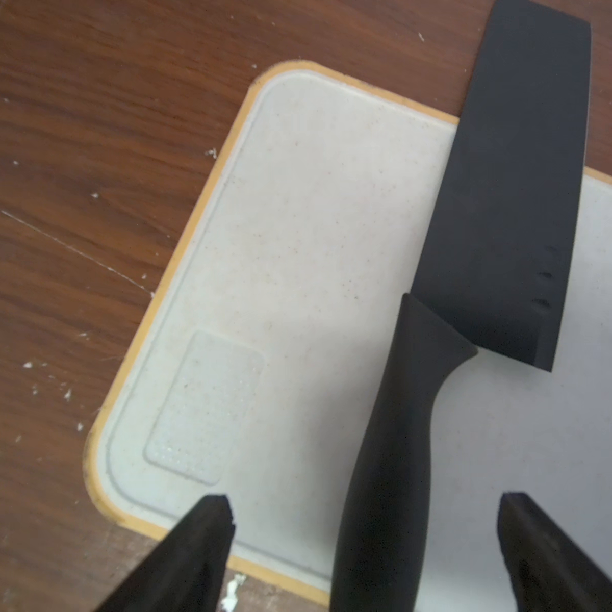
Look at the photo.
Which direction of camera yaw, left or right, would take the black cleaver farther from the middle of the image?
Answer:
Left
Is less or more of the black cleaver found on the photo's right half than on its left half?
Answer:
More
